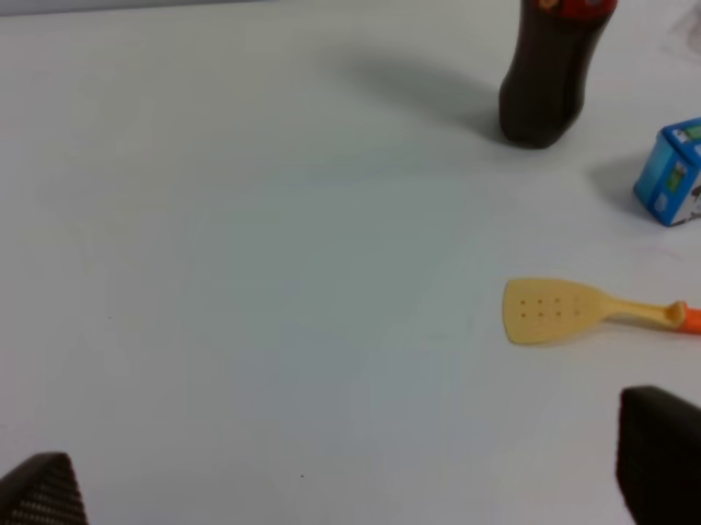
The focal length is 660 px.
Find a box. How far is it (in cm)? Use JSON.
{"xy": [670, 174], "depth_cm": 46.3}
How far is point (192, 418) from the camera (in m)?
0.392
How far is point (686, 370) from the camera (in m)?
0.407
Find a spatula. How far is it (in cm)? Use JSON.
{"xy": [559, 312], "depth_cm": 43.3}
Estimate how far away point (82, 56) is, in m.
0.620
